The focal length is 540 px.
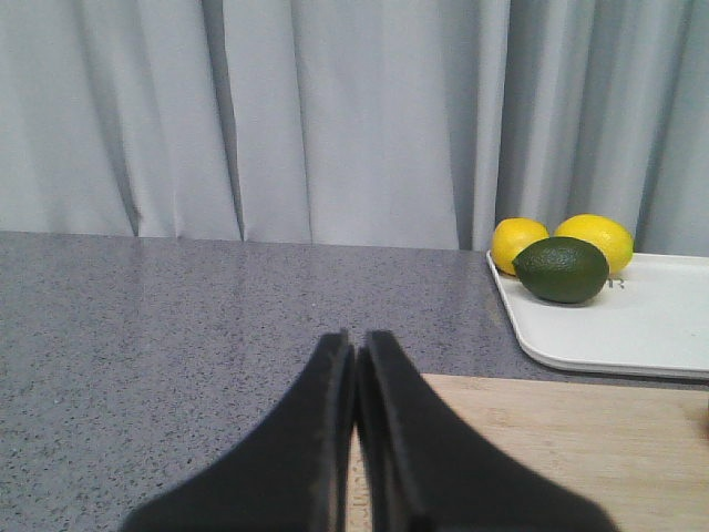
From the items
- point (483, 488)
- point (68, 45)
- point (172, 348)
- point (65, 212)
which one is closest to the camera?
point (483, 488)

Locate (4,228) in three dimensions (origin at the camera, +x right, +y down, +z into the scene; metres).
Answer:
(-0.456, -0.016, 0.713)

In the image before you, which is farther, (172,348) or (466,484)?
(172,348)

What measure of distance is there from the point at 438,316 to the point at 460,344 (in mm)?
53

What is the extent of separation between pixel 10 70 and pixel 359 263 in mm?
465

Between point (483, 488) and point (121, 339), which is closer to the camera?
point (483, 488)

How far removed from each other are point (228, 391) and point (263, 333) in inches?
3.53

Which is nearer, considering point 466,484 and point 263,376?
point 466,484

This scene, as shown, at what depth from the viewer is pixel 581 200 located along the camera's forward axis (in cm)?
71.1

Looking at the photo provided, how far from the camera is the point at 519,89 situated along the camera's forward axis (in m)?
0.660

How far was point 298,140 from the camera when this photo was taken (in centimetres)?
65.6

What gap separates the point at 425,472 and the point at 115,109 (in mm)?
681

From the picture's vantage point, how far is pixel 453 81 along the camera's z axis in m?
0.640

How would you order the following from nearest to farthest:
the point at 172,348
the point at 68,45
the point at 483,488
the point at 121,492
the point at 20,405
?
the point at 483,488 → the point at 121,492 → the point at 20,405 → the point at 172,348 → the point at 68,45

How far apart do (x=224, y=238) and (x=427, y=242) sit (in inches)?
10.32

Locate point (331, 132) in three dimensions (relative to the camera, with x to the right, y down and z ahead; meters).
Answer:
(-0.029, -0.132, 0.660)

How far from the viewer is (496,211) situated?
70.6 centimetres

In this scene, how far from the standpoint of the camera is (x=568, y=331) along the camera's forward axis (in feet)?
1.597

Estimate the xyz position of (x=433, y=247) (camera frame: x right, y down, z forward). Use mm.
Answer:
(101, 8, 699)

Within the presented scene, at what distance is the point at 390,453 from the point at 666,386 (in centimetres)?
41.5

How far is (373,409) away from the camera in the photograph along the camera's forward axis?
0.098 m

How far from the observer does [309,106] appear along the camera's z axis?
2.139 ft

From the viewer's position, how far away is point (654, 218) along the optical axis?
71.4 centimetres
